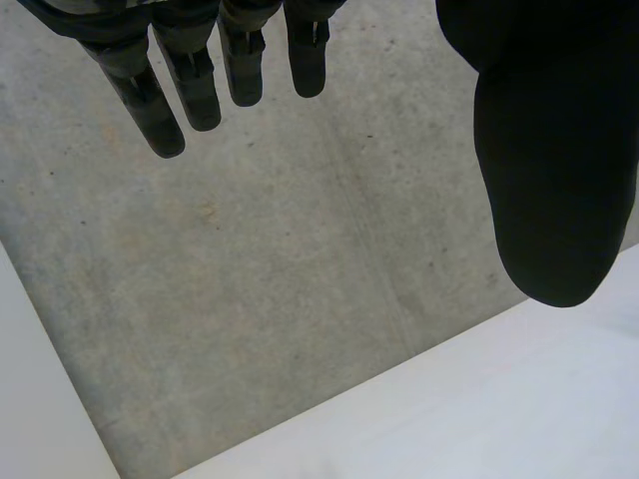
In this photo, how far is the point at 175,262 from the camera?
2.222 feet

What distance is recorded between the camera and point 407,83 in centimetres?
74.0

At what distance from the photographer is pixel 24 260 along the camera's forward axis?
0.63 meters

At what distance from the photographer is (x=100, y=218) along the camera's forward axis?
0.65 metres

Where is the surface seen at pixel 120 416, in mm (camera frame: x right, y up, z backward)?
(-346, -301, -672)

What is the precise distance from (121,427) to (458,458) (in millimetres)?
555

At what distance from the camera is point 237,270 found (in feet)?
2.29

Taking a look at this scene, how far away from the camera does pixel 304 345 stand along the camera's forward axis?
0.73m

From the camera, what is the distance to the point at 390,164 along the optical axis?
0.74 m

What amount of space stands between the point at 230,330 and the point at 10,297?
0.34 meters

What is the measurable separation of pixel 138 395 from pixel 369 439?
404mm

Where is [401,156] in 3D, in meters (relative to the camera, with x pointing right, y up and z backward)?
(0.155, 0.165, -0.744)

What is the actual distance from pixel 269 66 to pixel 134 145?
0.886 feet

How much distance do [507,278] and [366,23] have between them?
0.57 meters

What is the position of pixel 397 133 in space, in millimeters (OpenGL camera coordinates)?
(146, 208, -741)

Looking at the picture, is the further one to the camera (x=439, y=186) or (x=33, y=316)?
(x=439, y=186)

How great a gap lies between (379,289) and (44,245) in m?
0.58

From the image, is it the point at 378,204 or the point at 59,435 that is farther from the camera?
the point at 378,204

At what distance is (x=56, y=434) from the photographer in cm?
56.2

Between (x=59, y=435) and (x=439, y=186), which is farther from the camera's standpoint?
(x=439, y=186)

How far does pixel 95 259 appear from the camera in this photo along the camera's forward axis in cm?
65.4
